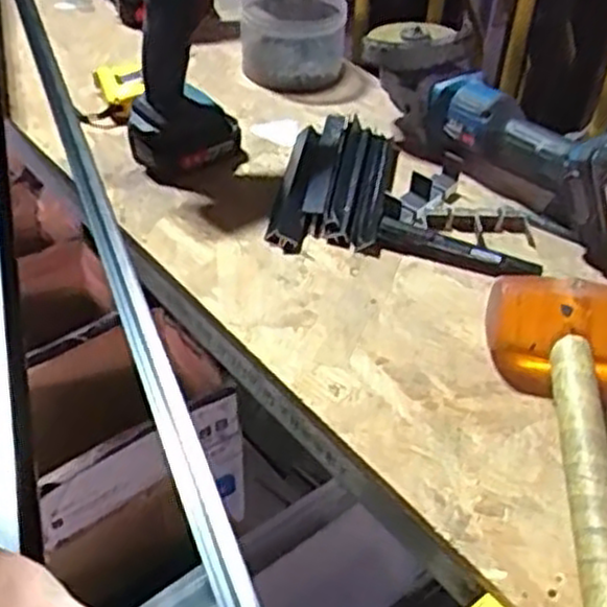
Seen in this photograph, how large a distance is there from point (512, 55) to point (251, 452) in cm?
140.3

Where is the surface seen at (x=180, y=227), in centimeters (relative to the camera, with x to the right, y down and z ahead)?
(-10.6, -6.6, 70.0)

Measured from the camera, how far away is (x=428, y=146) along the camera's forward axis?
0.799 m

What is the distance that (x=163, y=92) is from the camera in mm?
727

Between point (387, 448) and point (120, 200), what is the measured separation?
1.172 ft

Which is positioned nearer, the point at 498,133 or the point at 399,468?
the point at 399,468

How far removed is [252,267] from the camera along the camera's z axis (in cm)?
66.3

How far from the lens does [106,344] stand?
117.4 cm

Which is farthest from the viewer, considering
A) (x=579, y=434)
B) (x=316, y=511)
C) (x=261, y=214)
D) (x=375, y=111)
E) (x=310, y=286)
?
(x=316, y=511)

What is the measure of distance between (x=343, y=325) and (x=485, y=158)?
0.251 m

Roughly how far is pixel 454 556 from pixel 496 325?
6.73 inches

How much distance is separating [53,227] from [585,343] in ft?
3.691

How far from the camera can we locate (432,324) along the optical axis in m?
0.607

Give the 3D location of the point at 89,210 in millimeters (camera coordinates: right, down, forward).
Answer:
(-186, -81, 710)

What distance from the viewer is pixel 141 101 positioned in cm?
74.3

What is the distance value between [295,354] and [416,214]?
0.204 metres

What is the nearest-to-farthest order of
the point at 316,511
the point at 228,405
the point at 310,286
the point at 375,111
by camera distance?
the point at 310,286 < the point at 375,111 < the point at 316,511 < the point at 228,405

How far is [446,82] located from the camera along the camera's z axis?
0.745 meters

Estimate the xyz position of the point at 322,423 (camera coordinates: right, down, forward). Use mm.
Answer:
(13, 82, 539)

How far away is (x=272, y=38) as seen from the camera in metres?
0.926

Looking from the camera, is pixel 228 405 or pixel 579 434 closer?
pixel 579 434

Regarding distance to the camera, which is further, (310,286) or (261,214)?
(261,214)

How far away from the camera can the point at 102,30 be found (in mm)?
1021
